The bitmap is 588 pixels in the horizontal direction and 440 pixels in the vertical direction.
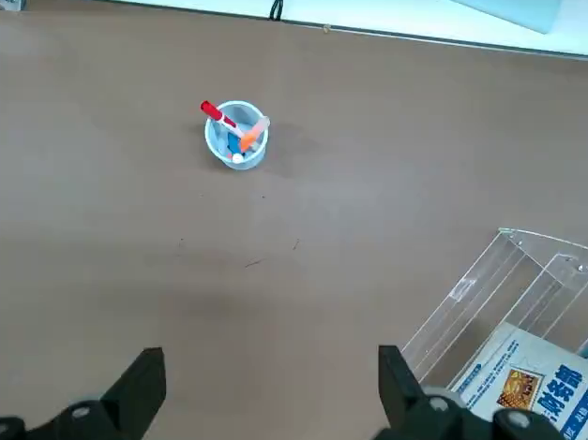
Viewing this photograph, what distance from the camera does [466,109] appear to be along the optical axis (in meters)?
0.635

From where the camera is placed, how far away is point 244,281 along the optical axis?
619mm

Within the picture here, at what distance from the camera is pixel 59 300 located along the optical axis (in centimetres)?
60.6

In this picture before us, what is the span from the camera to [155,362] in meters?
0.132

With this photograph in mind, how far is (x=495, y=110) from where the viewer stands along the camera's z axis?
0.637m

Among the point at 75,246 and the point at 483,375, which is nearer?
the point at 483,375

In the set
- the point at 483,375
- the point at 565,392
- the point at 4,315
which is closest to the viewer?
the point at 565,392

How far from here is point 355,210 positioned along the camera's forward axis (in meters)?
0.628

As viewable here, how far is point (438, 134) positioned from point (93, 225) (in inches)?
24.13

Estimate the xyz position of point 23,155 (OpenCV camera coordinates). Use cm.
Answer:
(-45.3, -10.8, 60.6)

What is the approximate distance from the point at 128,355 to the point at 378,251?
1.510ft

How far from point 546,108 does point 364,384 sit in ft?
1.921

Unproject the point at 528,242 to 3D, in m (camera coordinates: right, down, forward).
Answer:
(0.412, 0.040, 0.632)

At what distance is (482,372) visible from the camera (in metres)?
0.523

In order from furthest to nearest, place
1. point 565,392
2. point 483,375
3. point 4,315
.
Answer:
point 4,315 > point 483,375 > point 565,392

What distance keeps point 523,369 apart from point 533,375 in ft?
0.050

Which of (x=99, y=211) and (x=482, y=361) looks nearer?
(x=482, y=361)

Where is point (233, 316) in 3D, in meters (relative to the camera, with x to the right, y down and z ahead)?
(-0.102, 0.165, 0.618)

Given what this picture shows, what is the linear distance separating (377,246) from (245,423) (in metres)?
0.380

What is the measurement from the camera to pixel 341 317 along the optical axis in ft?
2.052

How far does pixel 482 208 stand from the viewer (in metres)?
0.636

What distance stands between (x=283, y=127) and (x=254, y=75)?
10.3 centimetres

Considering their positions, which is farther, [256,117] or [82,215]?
[82,215]
